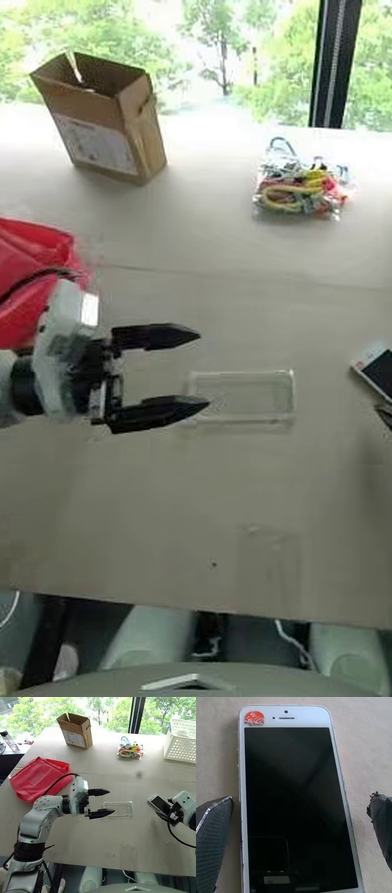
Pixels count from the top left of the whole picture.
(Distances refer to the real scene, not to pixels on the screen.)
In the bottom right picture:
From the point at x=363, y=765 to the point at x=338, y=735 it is 2.7 cm.
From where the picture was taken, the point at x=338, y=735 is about 14.0 cm away.
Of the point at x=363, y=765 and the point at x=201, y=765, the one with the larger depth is the point at x=363, y=765.
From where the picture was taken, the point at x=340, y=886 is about 9.5 cm away.
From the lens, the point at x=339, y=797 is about 11.1 cm away.
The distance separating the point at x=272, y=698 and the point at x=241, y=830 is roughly 9.5 cm.
